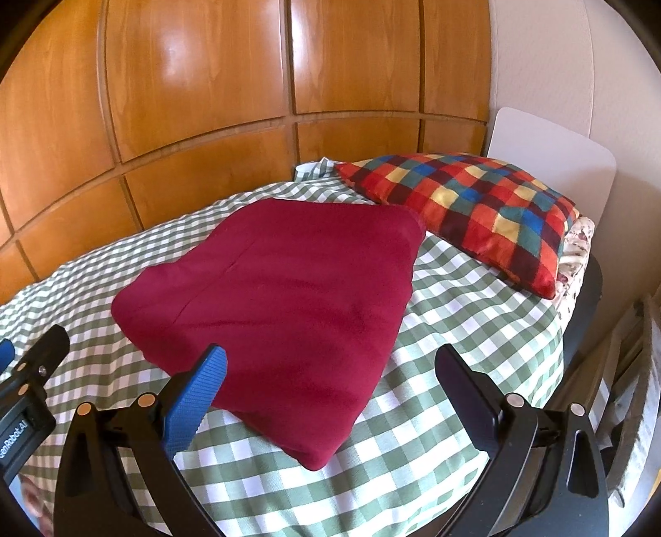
How far does the camera sit from the spot at pixel x=164, y=313?
1. 26.1 centimeters
2. 15.3 centimeters

2

Check whether the spot at pixel x=435, y=207 lies at a greater depth than the spot at pixel x=489, y=384.
1. Yes
2. No

1

Let me know the depth of the spot at pixel x=486, y=266.
1. 27.1 centimeters
2. 55.8 centimeters

1

In the actual world, the spot at pixel x=451, y=309 is how far from the spot at pixel x=486, y=266?
1. 9.0 centimeters
2. 4.4 centimeters

1

